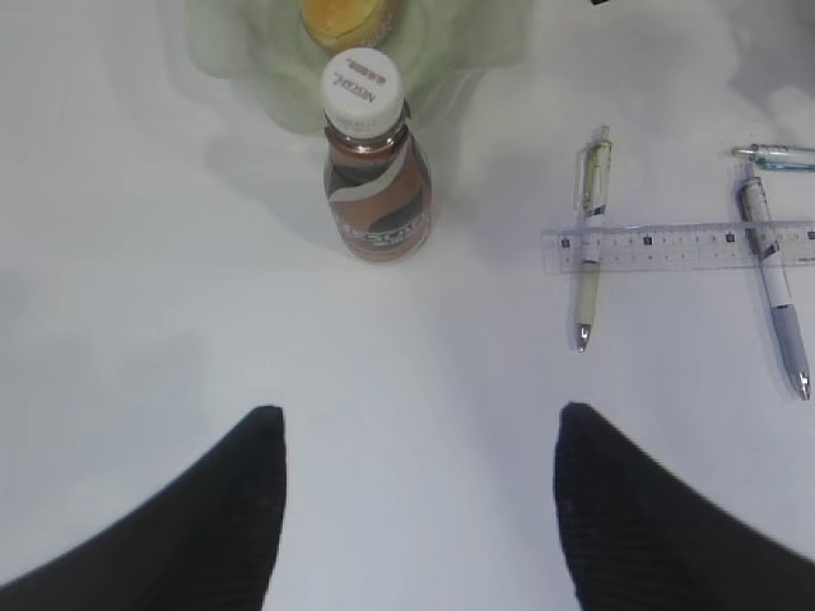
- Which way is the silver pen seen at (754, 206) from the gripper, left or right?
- Pretty sure it's right.
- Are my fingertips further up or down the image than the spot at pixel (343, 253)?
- The fingertips are further down in the image.
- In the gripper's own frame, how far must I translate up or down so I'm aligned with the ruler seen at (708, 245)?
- Move the gripper 1.8 inches down.
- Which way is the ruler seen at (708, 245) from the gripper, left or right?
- Pretty sure it's right.
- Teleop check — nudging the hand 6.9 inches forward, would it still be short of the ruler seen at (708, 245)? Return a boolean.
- True
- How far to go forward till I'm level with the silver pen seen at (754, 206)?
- 11.2 inches from the fingertips.
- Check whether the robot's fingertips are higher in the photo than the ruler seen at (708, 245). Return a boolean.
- False.
